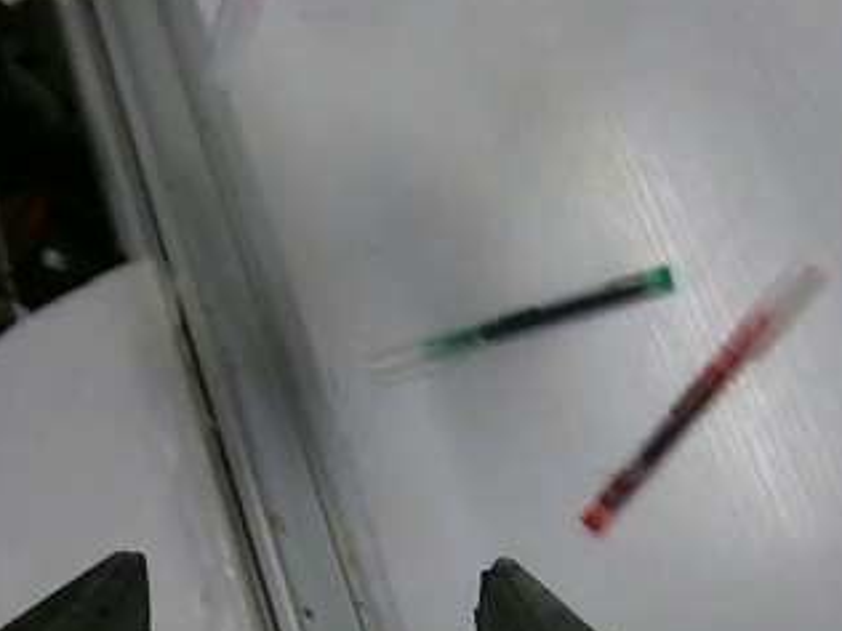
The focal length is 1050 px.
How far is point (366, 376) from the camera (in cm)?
50.0
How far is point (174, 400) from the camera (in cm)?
53.3
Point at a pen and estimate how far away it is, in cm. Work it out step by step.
Location: (774, 312)
Edge pixels: (583, 525), (815, 267)
Span in the image = √((815 − 583)² + (525 − 267)²) = 347 px
Physical span ≈ 14.2 cm
Distance = focal length × physical span / span in the image = 1050 × 14.2 / 347 = 43.0 cm
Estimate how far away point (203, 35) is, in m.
0.582
